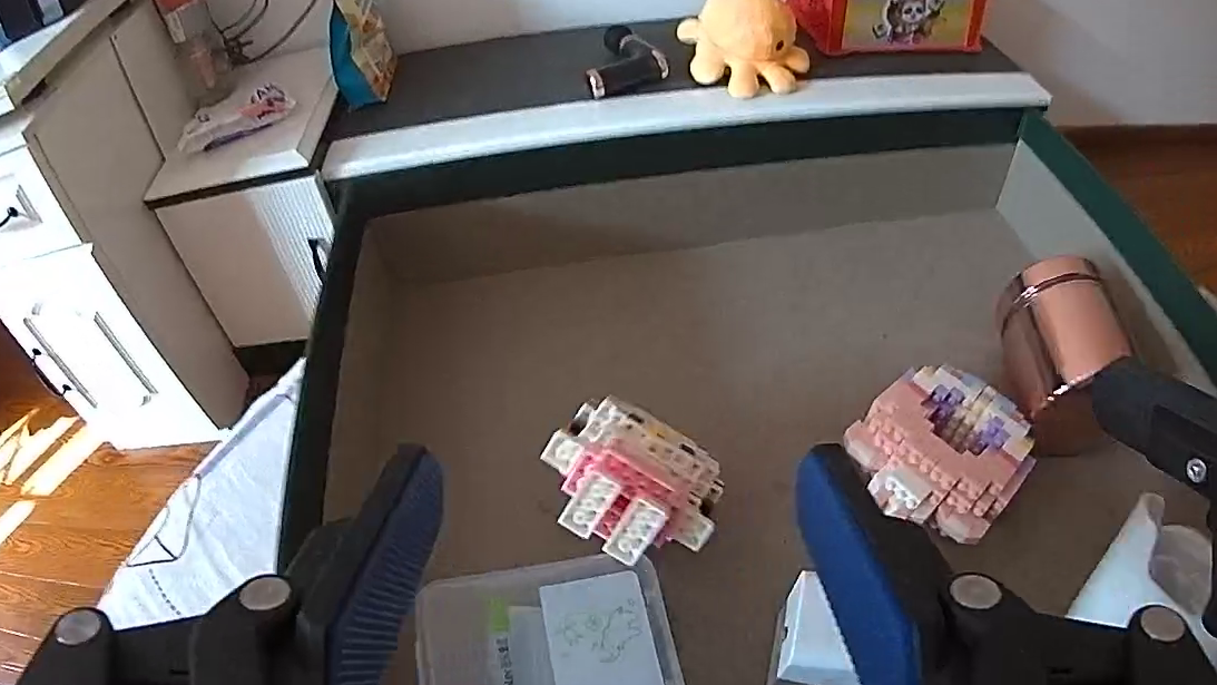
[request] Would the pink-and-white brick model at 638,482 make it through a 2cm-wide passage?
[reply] no
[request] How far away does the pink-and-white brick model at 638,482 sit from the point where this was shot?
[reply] About 169mm.
